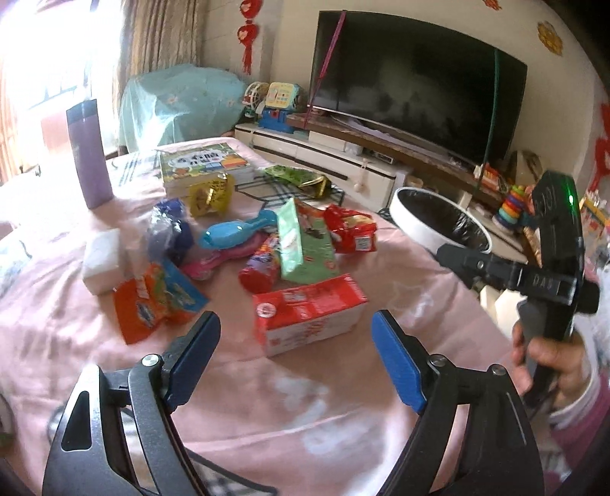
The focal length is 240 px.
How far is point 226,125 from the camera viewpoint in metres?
1.454

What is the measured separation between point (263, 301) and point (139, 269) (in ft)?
0.533

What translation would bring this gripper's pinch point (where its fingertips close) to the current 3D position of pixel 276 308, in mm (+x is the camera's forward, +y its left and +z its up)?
(31, 12, -5)

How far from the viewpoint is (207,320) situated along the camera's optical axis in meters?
0.102

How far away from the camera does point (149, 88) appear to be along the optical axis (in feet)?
3.965

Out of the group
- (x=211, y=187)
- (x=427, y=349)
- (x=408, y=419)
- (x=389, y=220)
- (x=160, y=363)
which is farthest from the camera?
(x=389, y=220)

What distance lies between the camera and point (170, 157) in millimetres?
403

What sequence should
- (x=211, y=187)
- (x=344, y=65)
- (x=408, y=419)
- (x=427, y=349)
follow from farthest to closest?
1. (x=344, y=65)
2. (x=211, y=187)
3. (x=427, y=349)
4. (x=408, y=419)

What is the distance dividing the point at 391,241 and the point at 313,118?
1.217m

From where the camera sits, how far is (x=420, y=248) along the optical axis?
292 mm

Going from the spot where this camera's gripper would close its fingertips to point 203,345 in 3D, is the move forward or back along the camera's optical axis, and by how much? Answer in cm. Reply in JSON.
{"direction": "back", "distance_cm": 3.8}

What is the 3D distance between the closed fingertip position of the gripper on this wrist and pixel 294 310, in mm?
33

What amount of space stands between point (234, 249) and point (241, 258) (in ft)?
0.048

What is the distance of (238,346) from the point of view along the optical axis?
17.9cm

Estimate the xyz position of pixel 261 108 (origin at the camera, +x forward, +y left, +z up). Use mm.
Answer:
(1411, 224, 992)

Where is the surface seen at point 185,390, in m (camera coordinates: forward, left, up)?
(0.070, 0.041, -0.052)

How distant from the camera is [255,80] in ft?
4.803

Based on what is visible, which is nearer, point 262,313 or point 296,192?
point 262,313

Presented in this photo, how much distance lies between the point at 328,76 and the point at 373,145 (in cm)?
57.9

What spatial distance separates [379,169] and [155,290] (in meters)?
1.141

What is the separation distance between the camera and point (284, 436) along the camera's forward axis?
12.7 centimetres

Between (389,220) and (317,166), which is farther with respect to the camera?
(317,166)

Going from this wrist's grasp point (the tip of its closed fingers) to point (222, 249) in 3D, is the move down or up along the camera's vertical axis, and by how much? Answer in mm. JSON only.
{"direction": "up", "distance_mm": 37}

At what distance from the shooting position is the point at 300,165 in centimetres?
133.4

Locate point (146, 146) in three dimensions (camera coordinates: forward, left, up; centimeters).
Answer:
(133.8, 106.4, 76.0)

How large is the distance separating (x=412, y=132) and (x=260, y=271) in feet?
4.098

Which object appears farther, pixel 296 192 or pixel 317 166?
pixel 317 166
